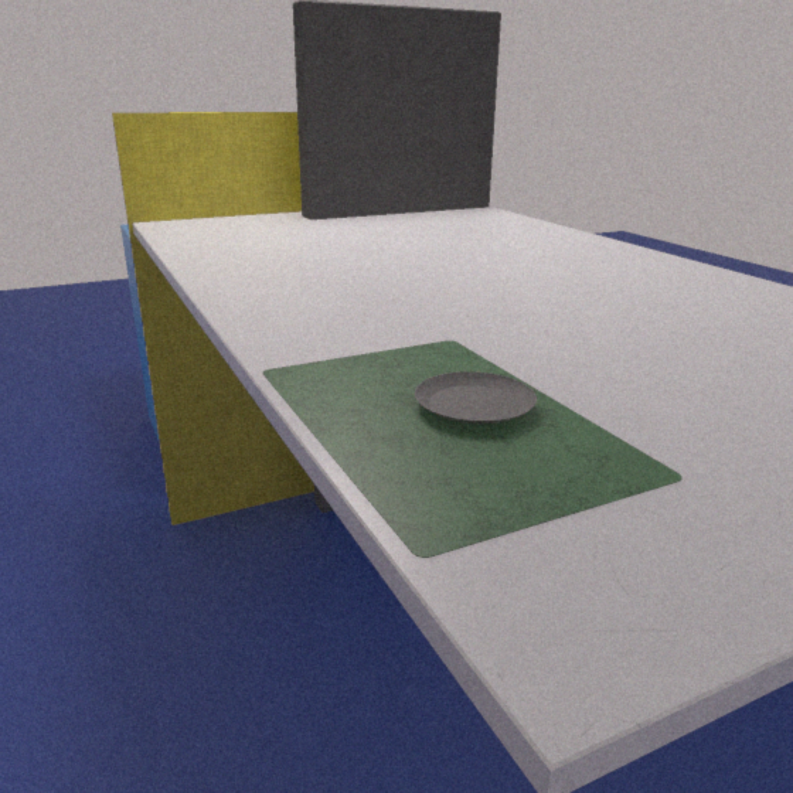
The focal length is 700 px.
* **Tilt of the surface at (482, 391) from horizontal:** 2 deg
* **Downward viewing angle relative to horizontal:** 24 deg
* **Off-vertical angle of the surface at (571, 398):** 90 deg
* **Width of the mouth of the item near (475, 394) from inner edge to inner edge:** 13 centimeters
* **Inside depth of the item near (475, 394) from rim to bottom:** 1 centimeter
